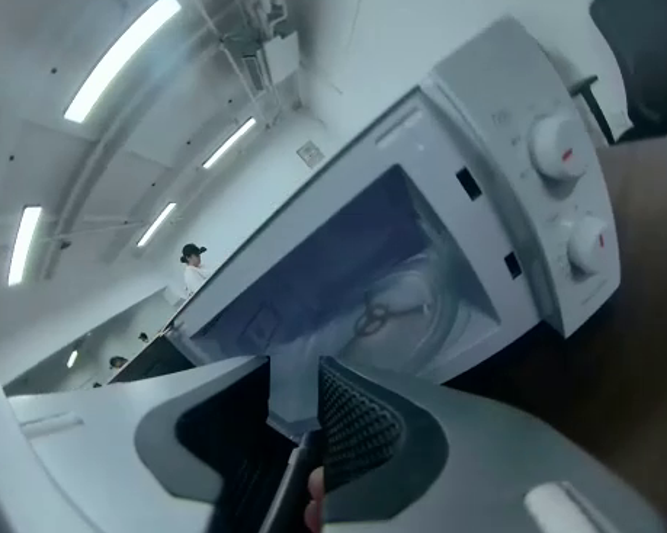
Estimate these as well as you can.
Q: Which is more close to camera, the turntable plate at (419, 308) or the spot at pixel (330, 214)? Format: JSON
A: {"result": "spot at pixel (330, 214)"}
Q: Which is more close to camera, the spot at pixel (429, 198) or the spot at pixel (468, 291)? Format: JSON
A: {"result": "spot at pixel (429, 198)"}
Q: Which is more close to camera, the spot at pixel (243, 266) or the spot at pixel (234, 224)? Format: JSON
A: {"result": "spot at pixel (243, 266)"}
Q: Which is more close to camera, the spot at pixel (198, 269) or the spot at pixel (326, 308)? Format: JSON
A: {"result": "spot at pixel (326, 308)"}
